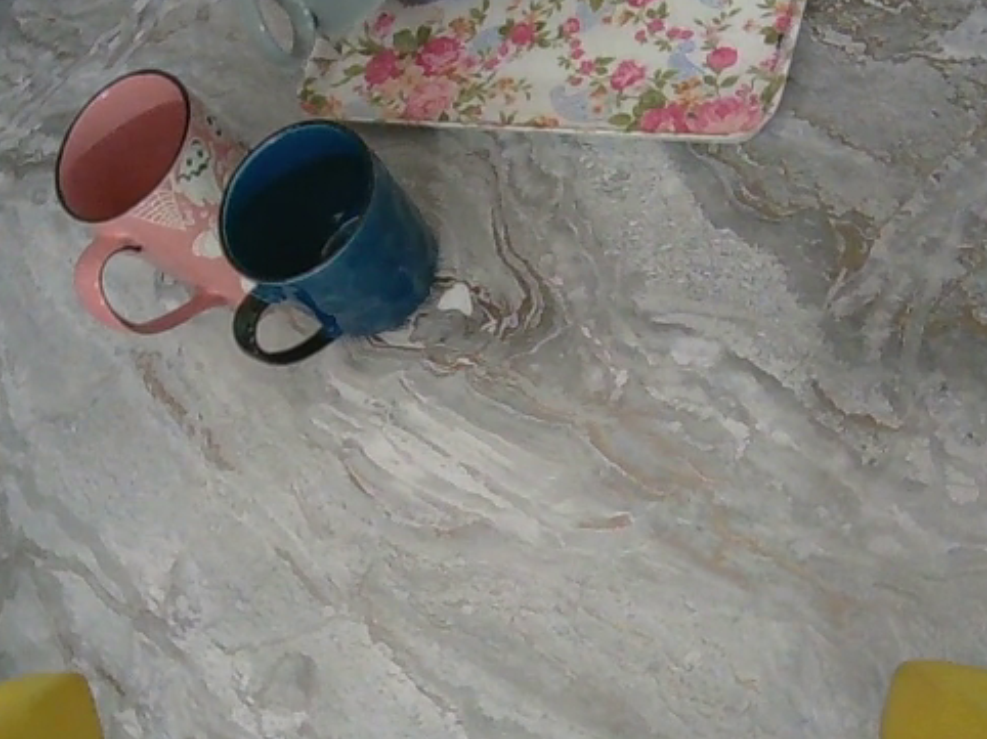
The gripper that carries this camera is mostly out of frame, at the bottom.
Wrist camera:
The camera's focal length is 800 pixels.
> How far left or right of the fingertips is the red mug near (146, 158) in centimeters? A rough figure will do. Tell me briefly.
Roughly 19 cm left for the red mug near (146, 158).
> How far must you still advance to be level with the blue mug near (320, 228) in centimeters? A rough figure will do. Tell me briefly.
39 cm from the fingertips.
> Find how much the flowered tray near (648, 44) is above or below the end effector axis, per the wrist camera. In centimeters, please. A rough figure will do. Tell me briefly.
Looks like 6 cm up.
> How far do I shift left or right to line up with the blue mug near (320, 228) in centimeters? A rough figure will do. Tell me briefly.
Close to 9 cm left.
> Checking alignment with the flowered tray near (648, 44): does the arm go left or right? Tell me briefly.
The flowered tray near (648, 44)? right.
> Robot self-check: advance 21 cm in gripper direction; still short of the red mug near (146, 158)?
Yes.
> The flowered tray near (648, 44) is how far from the camera in centimeters? A rough figure will do. Tell me briefly.
The depth is 44 cm.
